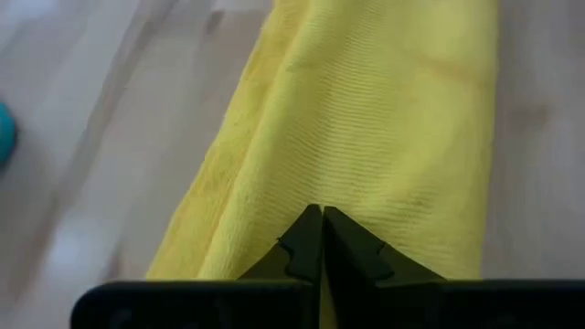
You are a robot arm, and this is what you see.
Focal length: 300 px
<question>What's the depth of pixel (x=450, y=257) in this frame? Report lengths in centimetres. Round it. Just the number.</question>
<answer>10</answer>
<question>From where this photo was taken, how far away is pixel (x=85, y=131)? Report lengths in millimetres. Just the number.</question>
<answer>146</answer>
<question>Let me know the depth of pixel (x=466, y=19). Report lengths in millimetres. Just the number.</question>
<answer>129</answer>
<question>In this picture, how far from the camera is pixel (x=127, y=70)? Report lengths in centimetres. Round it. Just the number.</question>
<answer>16</answer>
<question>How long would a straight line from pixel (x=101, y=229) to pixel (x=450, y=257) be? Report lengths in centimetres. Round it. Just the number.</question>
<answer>13</answer>
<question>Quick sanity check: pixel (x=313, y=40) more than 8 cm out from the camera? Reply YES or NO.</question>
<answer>YES</answer>
